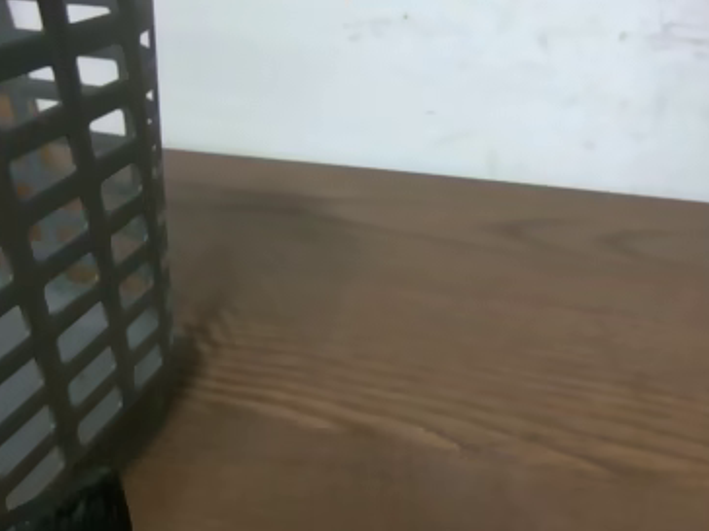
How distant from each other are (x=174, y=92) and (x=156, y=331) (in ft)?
1.408

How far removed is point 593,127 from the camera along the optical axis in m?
0.550

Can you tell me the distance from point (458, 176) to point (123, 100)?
0.415 meters

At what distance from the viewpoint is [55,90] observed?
0.214 metres

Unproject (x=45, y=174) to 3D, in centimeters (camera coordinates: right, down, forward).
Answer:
(-10.0, -3.0, 21.9)

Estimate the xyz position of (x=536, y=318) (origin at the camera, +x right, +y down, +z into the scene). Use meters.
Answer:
(0.121, 0.035, 0.409)

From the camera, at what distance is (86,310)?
25.8cm

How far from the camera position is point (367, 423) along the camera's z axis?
336mm

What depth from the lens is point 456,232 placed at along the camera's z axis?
0.518m

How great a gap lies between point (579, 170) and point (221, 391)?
388 millimetres

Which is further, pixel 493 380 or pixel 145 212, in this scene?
pixel 493 380

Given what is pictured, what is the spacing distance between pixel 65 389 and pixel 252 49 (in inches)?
17.56

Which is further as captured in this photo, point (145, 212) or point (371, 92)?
point (371, 92)

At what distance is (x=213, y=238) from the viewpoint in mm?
525

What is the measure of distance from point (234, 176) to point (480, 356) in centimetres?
35.3

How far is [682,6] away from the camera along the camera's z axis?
48.2 cm

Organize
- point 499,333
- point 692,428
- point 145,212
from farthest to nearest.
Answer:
point 499,333 > point 692,428 > point 145,212

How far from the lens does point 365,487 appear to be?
0.300 metres

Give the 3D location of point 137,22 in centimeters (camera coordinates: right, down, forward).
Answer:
(-7.9, -9.0, 24.5)

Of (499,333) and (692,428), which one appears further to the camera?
(499,333)

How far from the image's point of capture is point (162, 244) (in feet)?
0.973

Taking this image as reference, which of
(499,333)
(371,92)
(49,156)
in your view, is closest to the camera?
(49,156)

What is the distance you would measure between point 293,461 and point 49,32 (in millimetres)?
211
